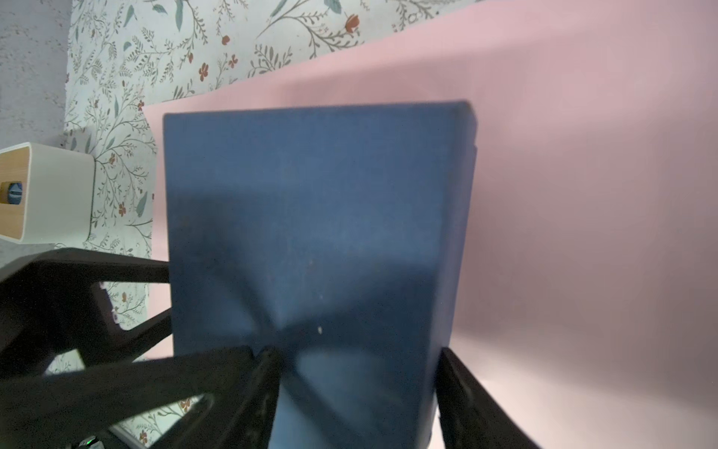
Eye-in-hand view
> Measured from the camera, is the surface at (100,223) farther than the surface at (591,409)?
(a) Yes
(b) No
a
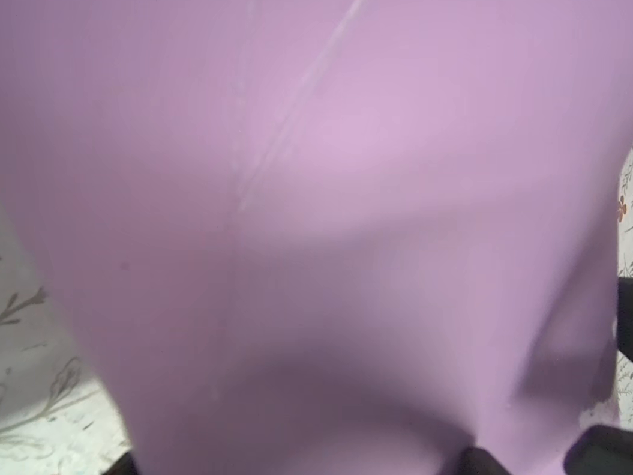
> Measured from the camera, is the surface at (512,21) farther than the surface at (34,254)?
(a) No
(b) Yes
a
